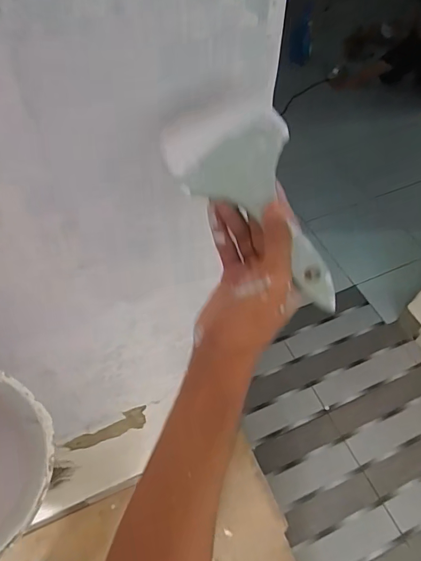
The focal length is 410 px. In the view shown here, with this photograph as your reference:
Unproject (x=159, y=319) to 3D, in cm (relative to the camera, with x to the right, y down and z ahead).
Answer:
(-7.8, 6.0, 62.4)

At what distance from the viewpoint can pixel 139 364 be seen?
0.712 metres

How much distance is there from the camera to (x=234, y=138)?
32.6 cm

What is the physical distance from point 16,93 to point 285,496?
1385mm

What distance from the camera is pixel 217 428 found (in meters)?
0.289

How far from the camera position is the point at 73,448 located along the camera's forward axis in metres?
0.881

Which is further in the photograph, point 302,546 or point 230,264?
point 302,546

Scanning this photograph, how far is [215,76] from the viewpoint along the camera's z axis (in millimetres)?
364

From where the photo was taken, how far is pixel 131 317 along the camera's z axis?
59.5cm

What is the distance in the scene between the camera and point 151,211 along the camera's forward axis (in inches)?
16.92

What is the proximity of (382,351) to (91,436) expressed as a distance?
4.011 feet

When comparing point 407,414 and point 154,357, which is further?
point 407,414

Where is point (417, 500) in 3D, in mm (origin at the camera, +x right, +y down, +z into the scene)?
(672, 716, 1324)

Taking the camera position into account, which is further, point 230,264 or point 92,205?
point 92,205

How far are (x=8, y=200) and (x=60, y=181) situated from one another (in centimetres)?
5.1

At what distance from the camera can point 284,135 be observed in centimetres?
33.8

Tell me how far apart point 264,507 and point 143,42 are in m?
1.306

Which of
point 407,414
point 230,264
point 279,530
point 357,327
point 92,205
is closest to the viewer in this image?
point 230,264

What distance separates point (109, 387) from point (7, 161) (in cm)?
48.9

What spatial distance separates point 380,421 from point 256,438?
459mm

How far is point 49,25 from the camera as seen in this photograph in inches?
10.78

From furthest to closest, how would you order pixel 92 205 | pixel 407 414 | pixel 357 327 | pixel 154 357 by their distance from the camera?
1. pixel 357 327
2. pixel 407 414
3. pixel 154 357
4. pixel 92 205

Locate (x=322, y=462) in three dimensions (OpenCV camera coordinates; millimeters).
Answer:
(381, 621, 1387)
